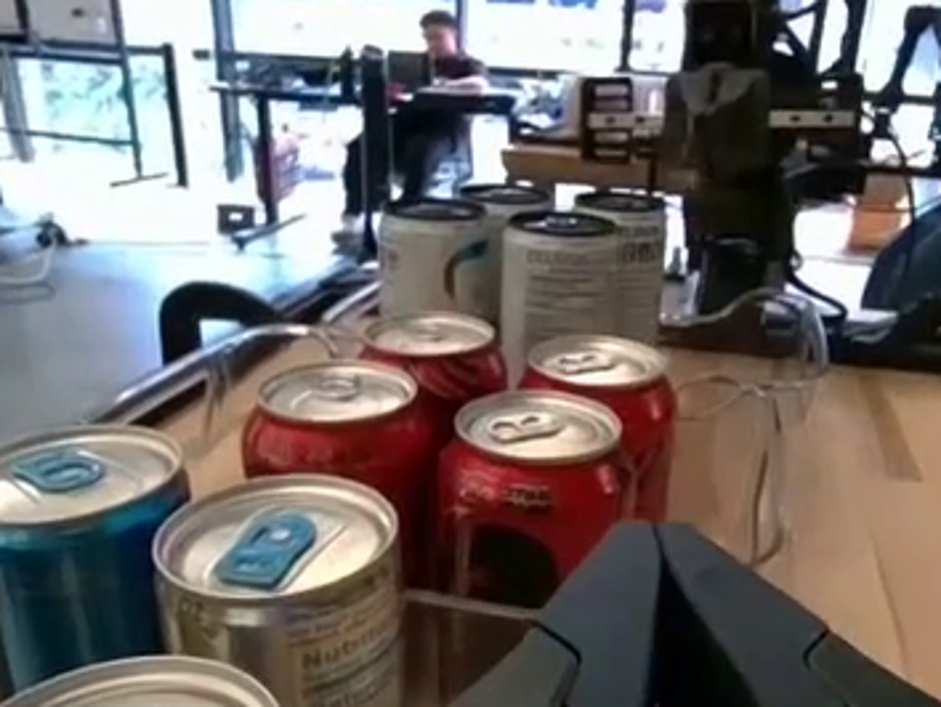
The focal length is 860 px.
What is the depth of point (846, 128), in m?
0.53
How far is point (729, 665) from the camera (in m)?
0.07
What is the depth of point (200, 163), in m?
3.68
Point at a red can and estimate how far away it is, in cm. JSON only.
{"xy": [594, 376], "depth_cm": 34.7}
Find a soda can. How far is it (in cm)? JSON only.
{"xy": [62, 501], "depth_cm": 26.4}
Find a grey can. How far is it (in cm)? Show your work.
Pixel: (280, 551)
Edges: (163, 599), (400, 599)
Span in the image = 400 - 163 = 237 px
True span ≈ 6.5 cm
Depth = focal length * true span / span in the image = 860 * 6.5 / 237 = 23.6 cm
